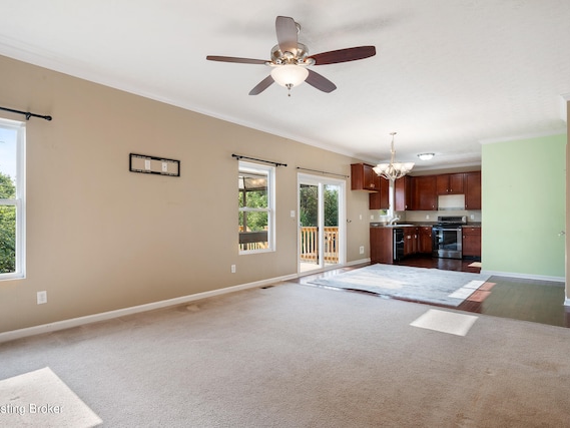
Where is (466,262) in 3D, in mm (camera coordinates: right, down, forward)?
(4420, 1175, 8295)

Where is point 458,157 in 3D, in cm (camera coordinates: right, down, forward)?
(432, -140, 848)

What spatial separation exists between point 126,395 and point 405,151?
7.29 meters

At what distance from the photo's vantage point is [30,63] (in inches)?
119

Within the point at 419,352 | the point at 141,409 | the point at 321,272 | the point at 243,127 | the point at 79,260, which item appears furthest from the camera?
the point at 321,272

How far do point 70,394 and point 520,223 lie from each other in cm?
693

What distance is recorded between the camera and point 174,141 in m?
4.22

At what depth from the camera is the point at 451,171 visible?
31.4ft

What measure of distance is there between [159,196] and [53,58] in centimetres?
173

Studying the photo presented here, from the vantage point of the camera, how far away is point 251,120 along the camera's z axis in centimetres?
512

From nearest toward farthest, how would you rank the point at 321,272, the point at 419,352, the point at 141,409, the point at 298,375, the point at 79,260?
the point at 141,409 < the point at 298,375 < the point at 419,352 < the point at 79,260 < the point at 321,272

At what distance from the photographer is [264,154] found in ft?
18.1

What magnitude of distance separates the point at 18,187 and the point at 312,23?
3.00 meters

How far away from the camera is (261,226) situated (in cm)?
557

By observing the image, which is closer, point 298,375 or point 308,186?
point 298,375

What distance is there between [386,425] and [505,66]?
3.46m

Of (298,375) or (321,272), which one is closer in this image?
(298,375)

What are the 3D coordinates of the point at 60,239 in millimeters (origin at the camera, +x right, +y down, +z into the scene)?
(-2225, 248, 3191)

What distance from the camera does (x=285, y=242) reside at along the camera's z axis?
5.90 meters

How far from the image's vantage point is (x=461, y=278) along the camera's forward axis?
5.99 m

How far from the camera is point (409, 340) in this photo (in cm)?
304

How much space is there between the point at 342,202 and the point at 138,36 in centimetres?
551

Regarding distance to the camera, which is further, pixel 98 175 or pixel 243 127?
pixel 243 127
